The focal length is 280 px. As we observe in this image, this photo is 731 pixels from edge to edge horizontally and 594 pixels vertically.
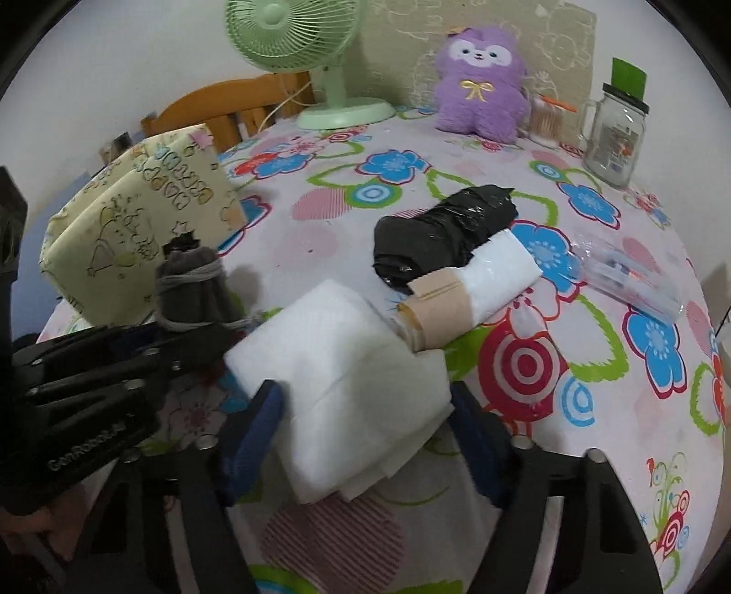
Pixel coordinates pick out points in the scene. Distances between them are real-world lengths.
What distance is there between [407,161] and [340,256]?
15.9 cm

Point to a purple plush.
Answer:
(480, 82)

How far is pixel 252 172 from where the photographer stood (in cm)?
29.5

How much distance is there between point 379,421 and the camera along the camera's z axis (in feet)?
0.312

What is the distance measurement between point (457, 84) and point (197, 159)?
0.340 meters

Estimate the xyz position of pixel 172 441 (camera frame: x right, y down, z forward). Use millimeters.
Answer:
(-104, 69, 115)

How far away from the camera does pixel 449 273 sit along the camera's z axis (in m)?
0.128

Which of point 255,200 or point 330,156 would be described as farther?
point 330,156

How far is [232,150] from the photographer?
14.91 inches

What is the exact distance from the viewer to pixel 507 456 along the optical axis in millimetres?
65

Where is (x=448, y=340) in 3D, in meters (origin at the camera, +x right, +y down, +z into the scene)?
(0.040, 0.013, 0.128)

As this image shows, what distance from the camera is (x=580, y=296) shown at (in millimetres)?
143

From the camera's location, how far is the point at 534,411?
10.9 centimetres

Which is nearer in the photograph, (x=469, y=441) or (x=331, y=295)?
(x=469, y=441)

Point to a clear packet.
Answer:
[630,278]

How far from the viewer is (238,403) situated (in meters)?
0.126

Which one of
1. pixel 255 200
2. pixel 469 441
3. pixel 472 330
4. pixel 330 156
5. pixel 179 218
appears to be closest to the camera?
pixel 469 441

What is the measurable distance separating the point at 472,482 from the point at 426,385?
0.161 feet

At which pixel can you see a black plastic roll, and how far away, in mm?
(438, 228), 142 mm

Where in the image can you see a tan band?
(461, 294)

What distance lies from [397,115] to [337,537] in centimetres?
53.0
